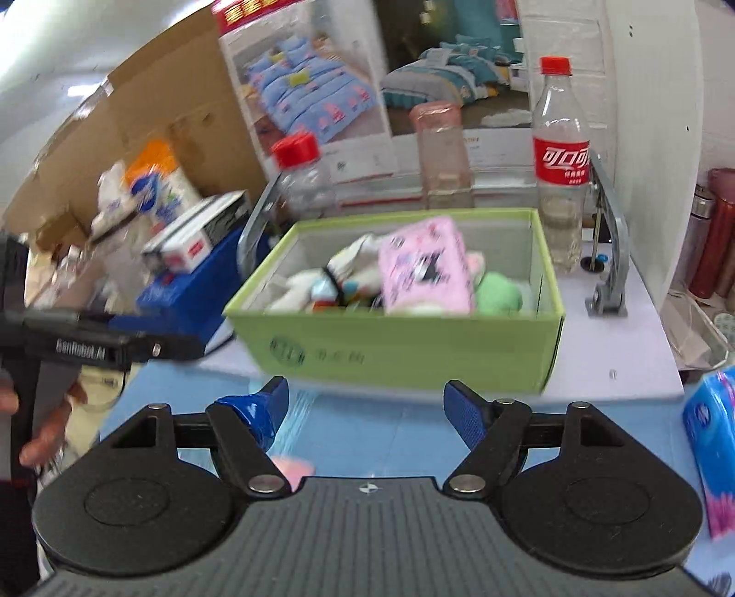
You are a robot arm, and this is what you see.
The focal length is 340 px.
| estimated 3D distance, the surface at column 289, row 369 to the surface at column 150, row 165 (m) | 0.47 |
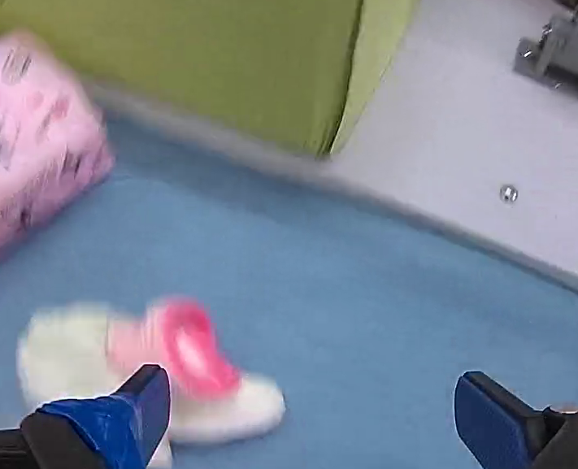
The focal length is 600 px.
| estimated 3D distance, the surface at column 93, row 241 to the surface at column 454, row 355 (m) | 0.14 |
